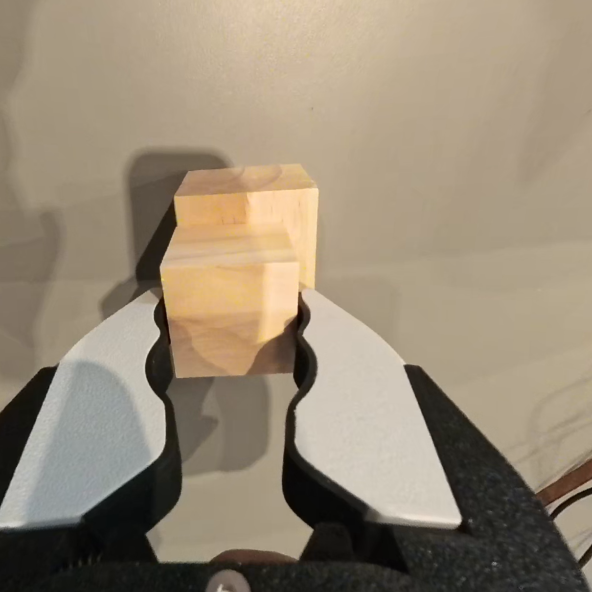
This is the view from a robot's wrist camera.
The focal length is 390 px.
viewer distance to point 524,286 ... 23 cm
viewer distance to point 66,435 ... 7 cm
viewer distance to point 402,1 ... 16 cm
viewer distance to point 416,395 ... 9 cm
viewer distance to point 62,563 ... 5 cm
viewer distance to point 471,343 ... 25 cm
